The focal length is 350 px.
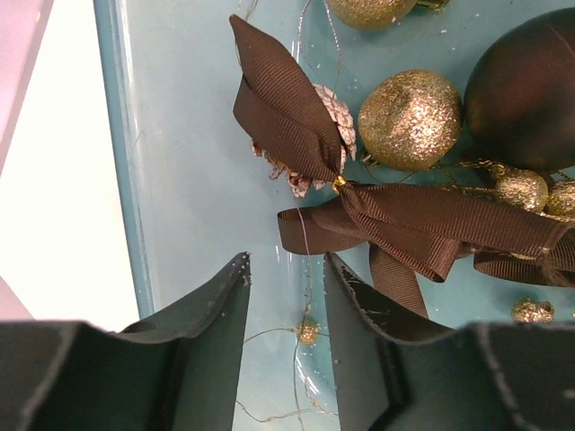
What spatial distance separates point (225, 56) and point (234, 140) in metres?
0.04

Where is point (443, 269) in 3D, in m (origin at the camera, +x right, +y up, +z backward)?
(0.055, -0.019, -0.126)

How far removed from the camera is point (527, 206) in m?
0.11

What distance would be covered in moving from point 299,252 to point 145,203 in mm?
123

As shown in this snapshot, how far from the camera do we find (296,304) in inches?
7.92

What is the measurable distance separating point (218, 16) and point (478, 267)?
169 millimetres

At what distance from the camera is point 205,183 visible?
20.9 centimetres

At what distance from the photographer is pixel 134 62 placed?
209mm

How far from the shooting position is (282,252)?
0.646ft

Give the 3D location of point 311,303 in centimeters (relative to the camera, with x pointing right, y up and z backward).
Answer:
(1.2, -4.8, -19.8)

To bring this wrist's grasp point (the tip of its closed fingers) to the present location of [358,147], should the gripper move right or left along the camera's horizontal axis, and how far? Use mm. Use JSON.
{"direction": "right", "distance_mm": 32}

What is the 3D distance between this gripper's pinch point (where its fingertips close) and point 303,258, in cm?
4.3

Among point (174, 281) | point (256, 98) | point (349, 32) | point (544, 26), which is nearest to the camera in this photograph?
point (544, 26)

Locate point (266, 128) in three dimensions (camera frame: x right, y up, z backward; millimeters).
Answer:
(-9, 33, -131)

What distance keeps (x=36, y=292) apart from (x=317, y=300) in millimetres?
293

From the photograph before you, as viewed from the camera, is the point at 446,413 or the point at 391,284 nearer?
the point at 446,413

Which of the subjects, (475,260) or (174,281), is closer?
(475,260)

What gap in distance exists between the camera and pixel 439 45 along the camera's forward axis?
0.14 metres

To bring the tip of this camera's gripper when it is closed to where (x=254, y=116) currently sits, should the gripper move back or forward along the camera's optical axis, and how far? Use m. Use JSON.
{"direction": "back", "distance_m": 0.019}

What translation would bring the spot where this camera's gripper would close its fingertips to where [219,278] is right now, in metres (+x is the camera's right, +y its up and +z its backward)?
(-0.021, -0.002, 0.037)

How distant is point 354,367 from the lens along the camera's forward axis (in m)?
0.08

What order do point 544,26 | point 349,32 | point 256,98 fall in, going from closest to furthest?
point 544,26
point 256,98
point 349,32

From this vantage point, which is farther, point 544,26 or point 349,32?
point 349,32

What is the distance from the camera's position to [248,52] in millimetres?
123

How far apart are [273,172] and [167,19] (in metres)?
0.11

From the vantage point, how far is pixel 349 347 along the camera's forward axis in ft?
0.29

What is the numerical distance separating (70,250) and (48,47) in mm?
154
